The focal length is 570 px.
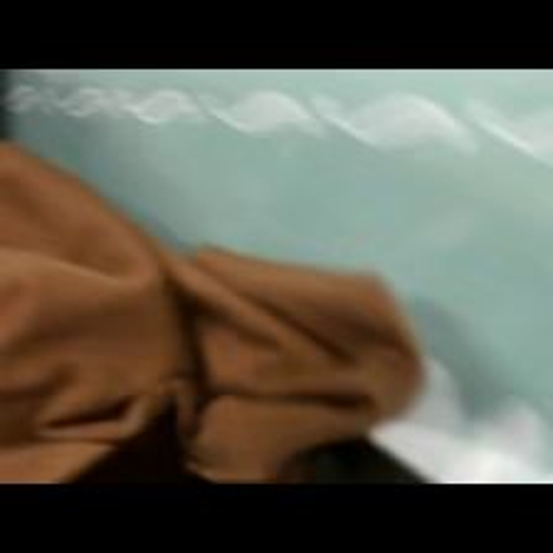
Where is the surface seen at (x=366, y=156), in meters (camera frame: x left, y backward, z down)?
(-0.029, -0.132, -0.035)

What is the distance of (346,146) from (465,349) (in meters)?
0.056

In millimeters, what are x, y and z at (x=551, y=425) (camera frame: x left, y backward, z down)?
(-71, -129, 27)

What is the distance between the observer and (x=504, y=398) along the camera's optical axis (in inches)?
5.23

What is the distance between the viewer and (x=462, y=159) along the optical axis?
4.65 inches

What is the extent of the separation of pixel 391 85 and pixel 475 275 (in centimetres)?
4.5

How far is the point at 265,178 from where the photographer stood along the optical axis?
14.9 centimetres

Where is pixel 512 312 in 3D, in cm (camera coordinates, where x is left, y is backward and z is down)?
(-6.0, -12.4, 0.1)

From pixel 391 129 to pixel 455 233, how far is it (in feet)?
0.089

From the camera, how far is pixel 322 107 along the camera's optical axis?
5.29 inches

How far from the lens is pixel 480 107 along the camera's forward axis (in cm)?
11.2

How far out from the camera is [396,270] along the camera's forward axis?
0.138 m

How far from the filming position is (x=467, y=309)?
130 millimetres

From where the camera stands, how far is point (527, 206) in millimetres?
114

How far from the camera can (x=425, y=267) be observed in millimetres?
133

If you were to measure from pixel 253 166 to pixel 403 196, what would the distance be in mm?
41

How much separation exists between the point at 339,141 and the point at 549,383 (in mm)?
72
